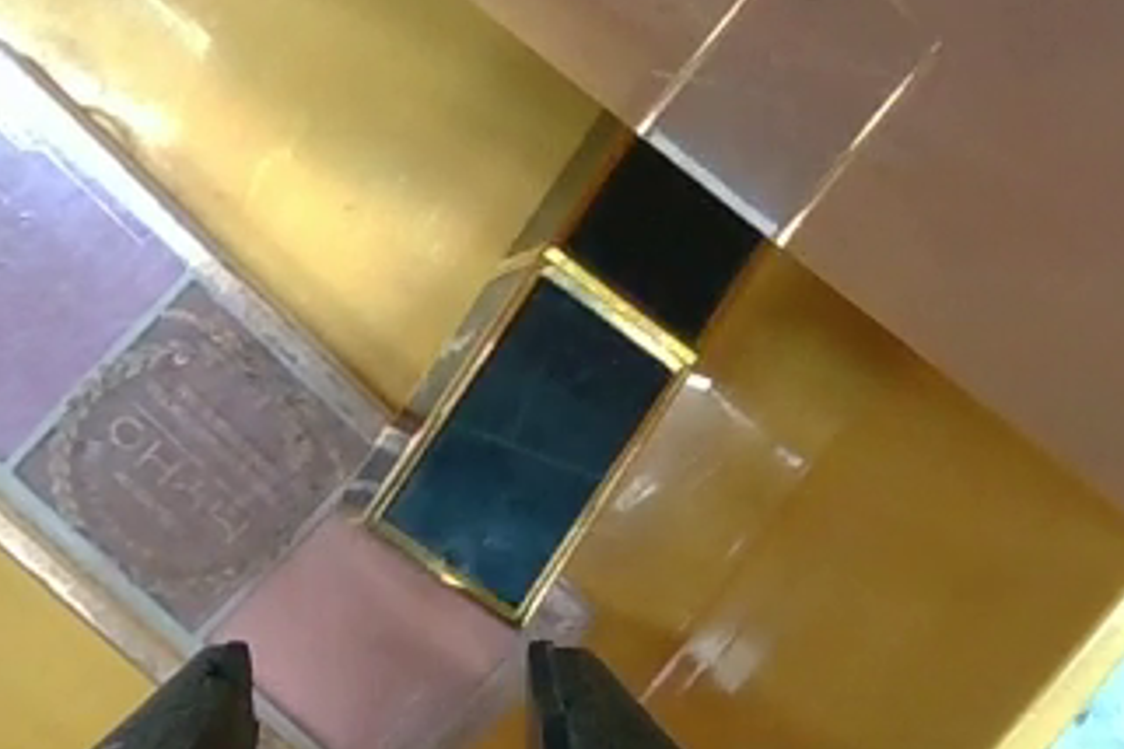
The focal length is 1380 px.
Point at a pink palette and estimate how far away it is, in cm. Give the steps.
Position in the image: (162, 474)
Endpoints: (47, 582), (295, 325)
Size in pixels = √((295 − 47)² + (582 − 325)²) = 357 px
Physical size ≈ 4.6 cm
Depth = focal length × physical size ÷ size in pixels = 1380 × 4.6 ÷ 357 = 17.8 cm
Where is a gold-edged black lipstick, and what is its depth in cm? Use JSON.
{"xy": [526, 439], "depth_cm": 15.5}
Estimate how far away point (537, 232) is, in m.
0.17
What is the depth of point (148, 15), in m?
0.17
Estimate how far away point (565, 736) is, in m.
0.12
